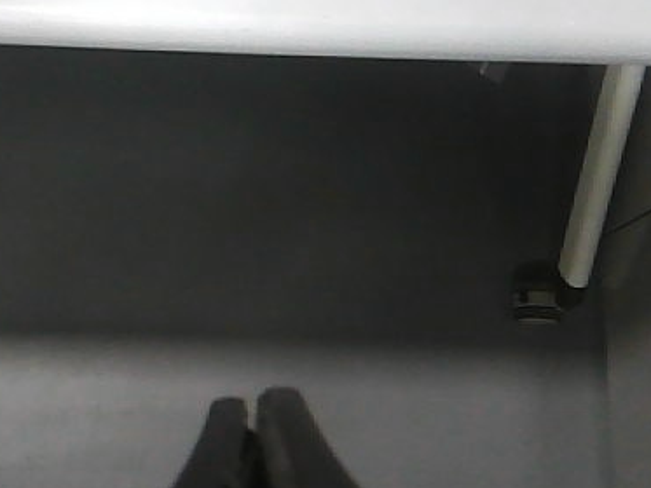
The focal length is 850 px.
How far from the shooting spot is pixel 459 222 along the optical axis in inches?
44.12

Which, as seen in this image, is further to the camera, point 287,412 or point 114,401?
point 114,401

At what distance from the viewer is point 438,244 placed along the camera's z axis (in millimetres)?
1111

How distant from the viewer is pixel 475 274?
1.107 metres

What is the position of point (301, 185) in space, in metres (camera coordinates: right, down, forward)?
(-0.032, -0.076, 1.111)

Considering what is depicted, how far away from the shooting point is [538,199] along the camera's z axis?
1.134m

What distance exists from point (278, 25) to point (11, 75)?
2.764 feet

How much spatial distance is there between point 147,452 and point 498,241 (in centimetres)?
51.1

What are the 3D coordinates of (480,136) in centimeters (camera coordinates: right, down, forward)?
(20.5, -14.2, 115.0)

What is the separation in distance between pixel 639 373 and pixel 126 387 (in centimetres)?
57.9

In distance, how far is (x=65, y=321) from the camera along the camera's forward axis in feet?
3.393

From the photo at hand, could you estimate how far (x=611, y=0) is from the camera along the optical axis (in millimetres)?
387

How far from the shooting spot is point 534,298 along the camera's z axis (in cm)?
109.4

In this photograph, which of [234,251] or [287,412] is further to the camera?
[234,251]

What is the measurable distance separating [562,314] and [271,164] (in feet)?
1.351

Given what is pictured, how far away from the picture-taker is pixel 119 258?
1.063m

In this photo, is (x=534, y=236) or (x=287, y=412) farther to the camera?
(x=534, y=236)

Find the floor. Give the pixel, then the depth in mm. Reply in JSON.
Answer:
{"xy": [220, 250], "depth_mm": 1079}
